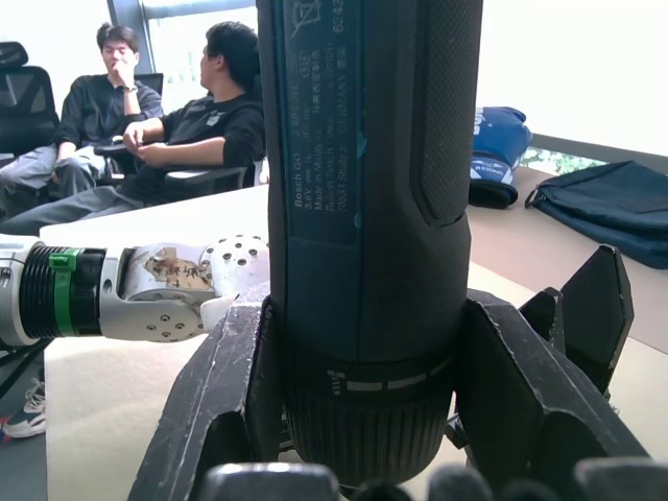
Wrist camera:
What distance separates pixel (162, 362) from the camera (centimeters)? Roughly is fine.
~30 centimeters

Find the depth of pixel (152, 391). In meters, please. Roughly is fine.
~0.28 meters

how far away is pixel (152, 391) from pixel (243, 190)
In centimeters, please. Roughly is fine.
~45 centimeters

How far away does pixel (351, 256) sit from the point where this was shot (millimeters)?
~66 millimeters

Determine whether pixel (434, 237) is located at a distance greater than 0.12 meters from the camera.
No

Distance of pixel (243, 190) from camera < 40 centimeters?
No

